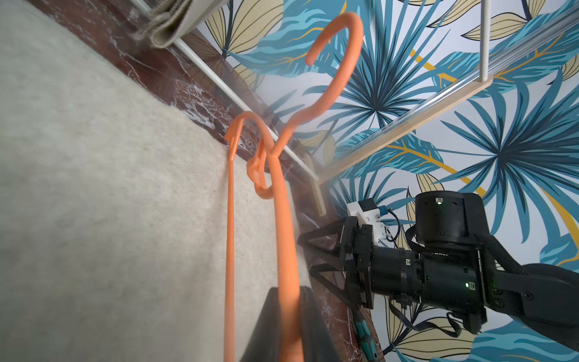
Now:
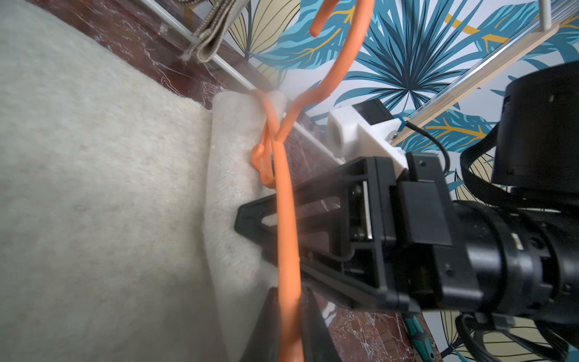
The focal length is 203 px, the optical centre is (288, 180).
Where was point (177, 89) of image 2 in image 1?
[146, 84]
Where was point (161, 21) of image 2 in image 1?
[132, 5]
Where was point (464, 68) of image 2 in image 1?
[422, 98]
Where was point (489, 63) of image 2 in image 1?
[441, 99]
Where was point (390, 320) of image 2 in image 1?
[343, 324]
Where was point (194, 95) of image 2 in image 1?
[165, 94]
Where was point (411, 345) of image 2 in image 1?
[358, 346]
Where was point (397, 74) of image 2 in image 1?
[366, 94]
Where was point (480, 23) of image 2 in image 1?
[437, 62]
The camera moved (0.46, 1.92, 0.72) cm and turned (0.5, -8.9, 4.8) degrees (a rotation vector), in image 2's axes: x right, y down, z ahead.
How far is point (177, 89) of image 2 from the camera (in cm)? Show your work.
Match in image 1: (146, 84)
Lens distortion: small, but non-square pixels can throw off triangulation
Depth ≈ 26.9 cm
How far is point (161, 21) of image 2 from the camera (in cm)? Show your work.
Match in image 1: (132, 5)
Lens distortion: small, but non-square pixels can throw off triangulation
Depth ≈ 32.8 cm
